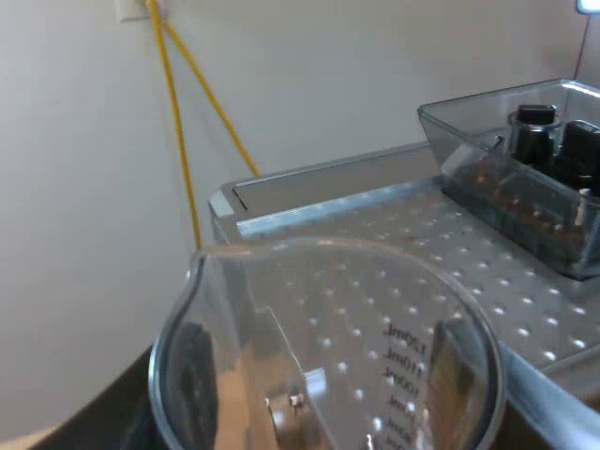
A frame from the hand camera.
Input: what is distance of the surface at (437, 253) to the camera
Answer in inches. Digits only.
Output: 13.4
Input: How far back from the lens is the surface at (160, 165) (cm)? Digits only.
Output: 104.2
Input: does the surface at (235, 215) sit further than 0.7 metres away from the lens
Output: no
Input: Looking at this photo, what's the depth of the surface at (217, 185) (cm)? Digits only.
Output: 109.9
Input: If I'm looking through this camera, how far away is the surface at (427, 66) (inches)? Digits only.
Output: 46.9
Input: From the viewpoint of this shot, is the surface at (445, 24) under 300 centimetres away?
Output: yes
